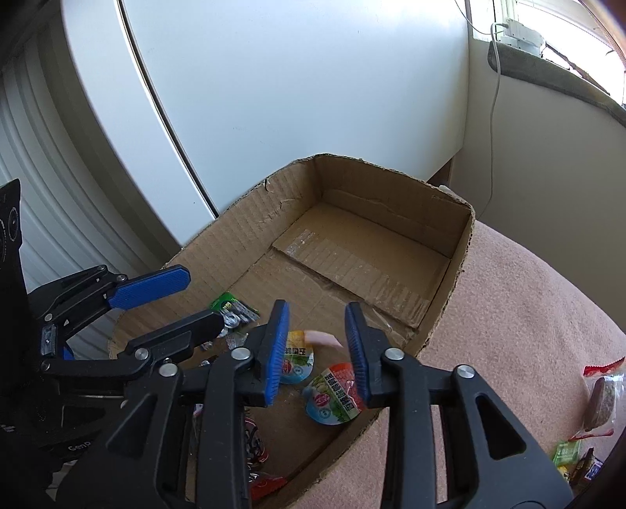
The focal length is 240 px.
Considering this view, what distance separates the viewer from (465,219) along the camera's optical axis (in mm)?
150

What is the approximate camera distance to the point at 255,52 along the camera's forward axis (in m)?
0.138

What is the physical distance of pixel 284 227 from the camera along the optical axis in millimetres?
240

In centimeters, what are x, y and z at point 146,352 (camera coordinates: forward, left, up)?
(7.9, 7.4, -4.6)

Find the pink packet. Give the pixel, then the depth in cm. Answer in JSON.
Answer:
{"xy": [323, 339], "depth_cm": 16.0}

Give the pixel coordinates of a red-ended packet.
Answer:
[601,396]

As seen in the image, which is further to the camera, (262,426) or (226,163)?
(226,163)

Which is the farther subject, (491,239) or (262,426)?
(491,239)

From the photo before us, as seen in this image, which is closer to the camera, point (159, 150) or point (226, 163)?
point (159, 150)

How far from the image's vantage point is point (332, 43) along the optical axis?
0.564ft

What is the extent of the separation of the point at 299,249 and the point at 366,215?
7.3 cm

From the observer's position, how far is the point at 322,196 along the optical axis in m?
0.258

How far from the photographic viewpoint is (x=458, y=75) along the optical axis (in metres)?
0.342

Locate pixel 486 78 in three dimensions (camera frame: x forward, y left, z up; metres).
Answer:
(0.337, -0.386, 0.381)

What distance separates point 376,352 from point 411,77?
35.9 centimetres

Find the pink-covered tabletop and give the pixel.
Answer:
(528, 313)

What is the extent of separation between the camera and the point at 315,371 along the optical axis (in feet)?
0.500

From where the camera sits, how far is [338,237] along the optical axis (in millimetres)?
226

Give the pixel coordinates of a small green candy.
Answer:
[567,452]

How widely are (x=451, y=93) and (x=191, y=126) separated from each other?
48.3 cm

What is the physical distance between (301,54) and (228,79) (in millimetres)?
73
